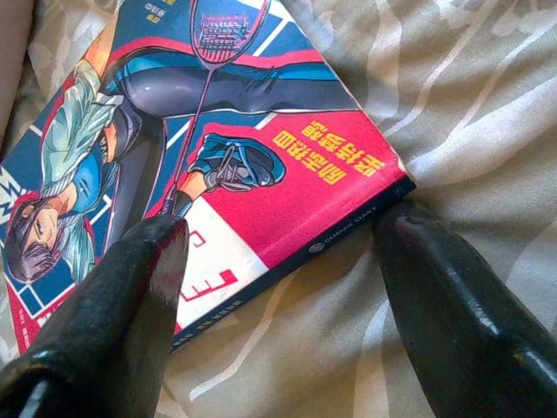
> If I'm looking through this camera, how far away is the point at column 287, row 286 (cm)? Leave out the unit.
11.1
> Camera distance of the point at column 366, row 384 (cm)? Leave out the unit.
9.4
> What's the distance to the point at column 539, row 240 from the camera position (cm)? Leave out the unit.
7.6
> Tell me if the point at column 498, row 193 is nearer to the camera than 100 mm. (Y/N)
Y
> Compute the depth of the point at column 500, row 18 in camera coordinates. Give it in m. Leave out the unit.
0.088
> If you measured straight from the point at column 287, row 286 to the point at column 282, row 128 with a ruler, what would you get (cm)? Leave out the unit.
5.1
